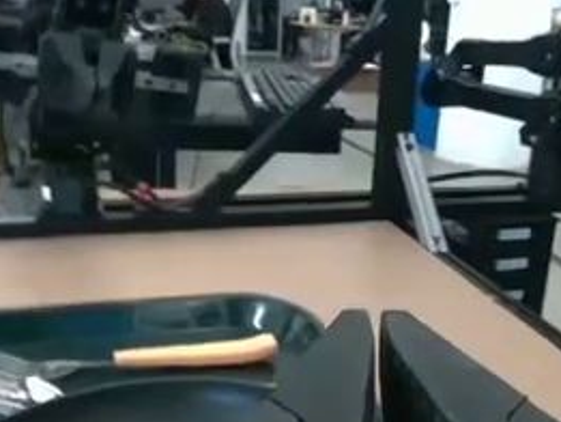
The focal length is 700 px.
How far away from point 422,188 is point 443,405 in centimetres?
70.7

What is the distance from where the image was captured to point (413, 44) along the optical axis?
767 mm

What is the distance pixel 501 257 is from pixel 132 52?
531 millimetres

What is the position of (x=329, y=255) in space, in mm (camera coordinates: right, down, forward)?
(51, 45, 703)

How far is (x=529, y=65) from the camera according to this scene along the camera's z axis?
80.4cm

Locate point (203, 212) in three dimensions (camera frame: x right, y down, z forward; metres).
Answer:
(-0.083, 0.001, 0.766)

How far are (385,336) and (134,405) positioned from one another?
0.322 metres

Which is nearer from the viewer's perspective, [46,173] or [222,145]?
[46,173]

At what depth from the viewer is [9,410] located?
41.7cm

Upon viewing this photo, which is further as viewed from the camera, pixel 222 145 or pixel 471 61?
pixel 222 145

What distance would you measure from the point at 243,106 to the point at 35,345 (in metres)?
0.716

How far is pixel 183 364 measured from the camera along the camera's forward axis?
46.5cm

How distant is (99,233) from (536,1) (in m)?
3.938

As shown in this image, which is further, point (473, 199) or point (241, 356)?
point (473, 199)

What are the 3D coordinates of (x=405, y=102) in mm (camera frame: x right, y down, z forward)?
(142, -123, 785)

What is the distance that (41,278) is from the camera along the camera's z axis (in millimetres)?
619

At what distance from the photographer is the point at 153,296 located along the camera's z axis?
1.937 feet

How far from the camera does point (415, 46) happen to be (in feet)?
2.520

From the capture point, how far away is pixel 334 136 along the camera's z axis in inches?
41.72

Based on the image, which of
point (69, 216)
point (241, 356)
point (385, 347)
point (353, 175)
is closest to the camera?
point (385, 347)

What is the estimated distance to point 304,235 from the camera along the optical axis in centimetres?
75.3

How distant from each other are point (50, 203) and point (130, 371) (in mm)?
323

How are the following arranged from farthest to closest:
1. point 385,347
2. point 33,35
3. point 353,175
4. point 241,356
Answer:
point 353,175
point 33,35
point 241,356
point 385,347
